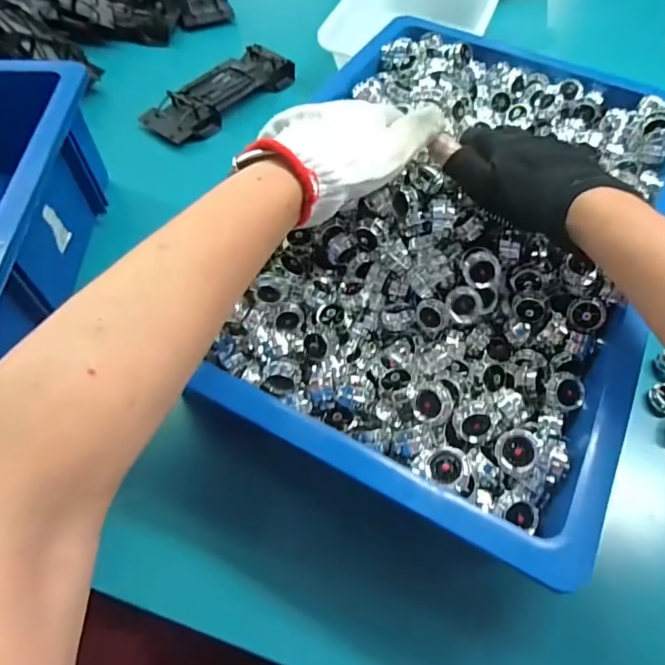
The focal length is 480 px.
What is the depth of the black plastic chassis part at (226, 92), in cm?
59.8
